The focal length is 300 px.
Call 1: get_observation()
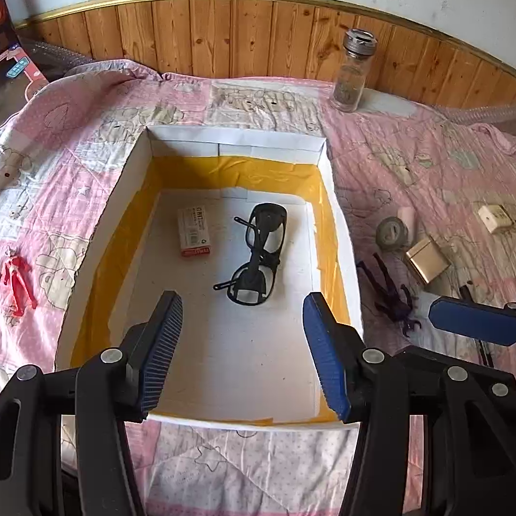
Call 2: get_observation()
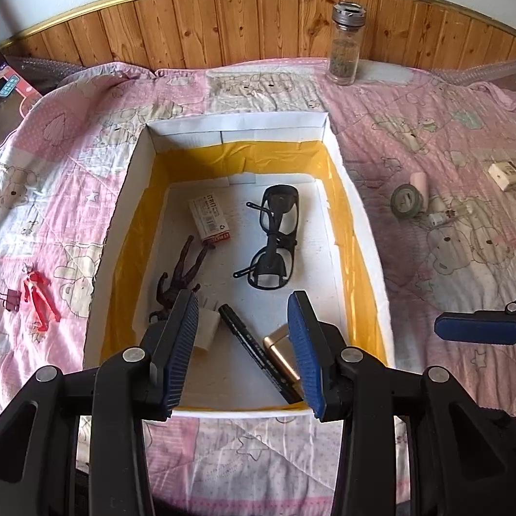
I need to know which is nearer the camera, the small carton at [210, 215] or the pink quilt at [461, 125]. The small carton
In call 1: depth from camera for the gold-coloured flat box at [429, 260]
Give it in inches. 13 inches
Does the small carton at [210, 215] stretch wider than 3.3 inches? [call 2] No
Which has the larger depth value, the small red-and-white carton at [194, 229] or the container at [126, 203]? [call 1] The small red-and-white carton
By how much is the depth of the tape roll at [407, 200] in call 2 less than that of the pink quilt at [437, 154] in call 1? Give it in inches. 7 inches
